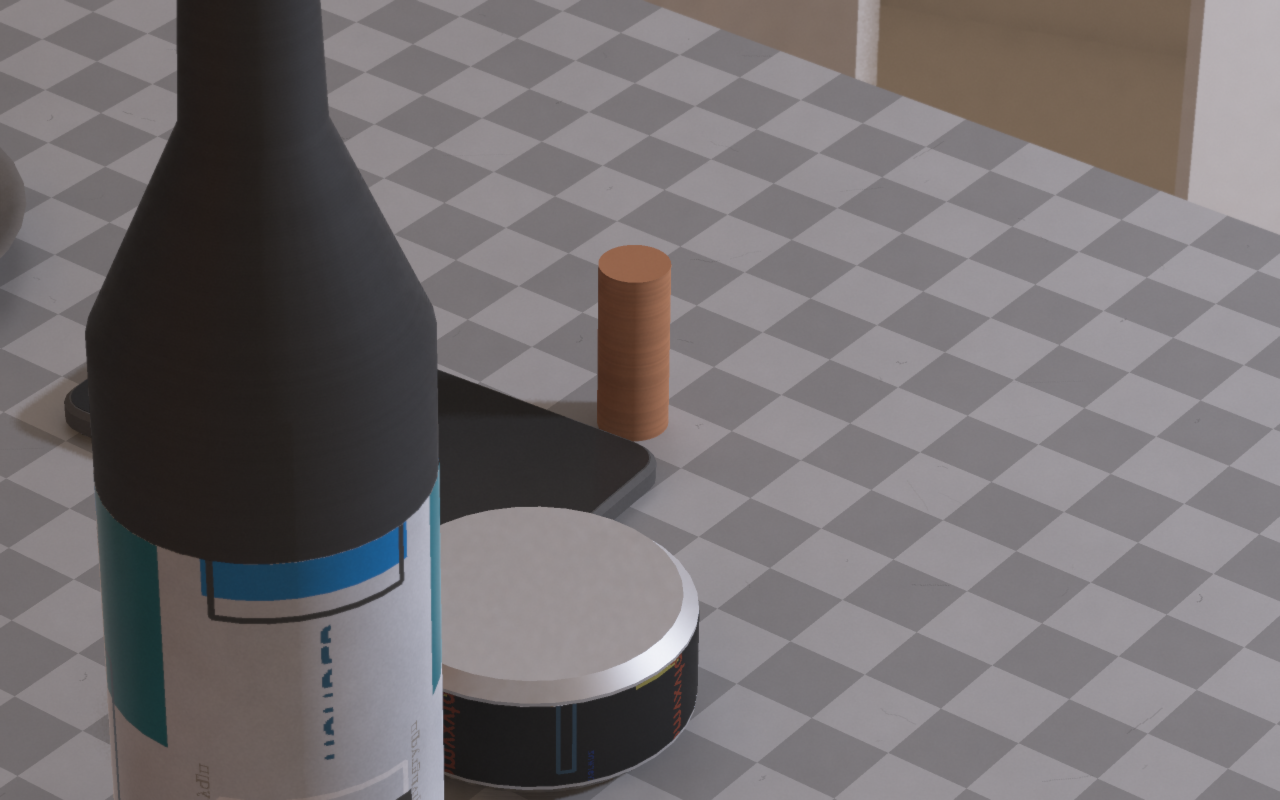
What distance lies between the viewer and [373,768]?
1026 millimetres

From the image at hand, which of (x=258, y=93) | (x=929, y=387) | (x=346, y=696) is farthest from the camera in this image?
(x=929, y=387)

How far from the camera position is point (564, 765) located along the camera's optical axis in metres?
1.155

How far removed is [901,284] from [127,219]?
0.773 feet

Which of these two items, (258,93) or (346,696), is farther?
(346,696)

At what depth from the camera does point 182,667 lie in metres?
1.005

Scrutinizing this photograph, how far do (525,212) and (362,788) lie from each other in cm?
40.6

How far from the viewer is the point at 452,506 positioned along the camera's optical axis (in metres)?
1.257

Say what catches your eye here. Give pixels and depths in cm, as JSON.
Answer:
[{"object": "can", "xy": [561, 649], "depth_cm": 115.6}]

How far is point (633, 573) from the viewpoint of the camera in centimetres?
118.4

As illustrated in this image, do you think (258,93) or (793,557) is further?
(793,557)

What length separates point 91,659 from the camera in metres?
1.210

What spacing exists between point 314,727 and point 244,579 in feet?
0.141

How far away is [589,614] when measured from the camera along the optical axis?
1.169 metres

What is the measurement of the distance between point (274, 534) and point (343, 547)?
0.016m

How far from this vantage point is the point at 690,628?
1.170 m

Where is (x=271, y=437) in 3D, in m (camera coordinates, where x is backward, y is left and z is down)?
(-0.968, 0.077, 0.008)

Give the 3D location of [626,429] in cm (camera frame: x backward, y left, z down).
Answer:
(-129.8, 0.4, 0.8)
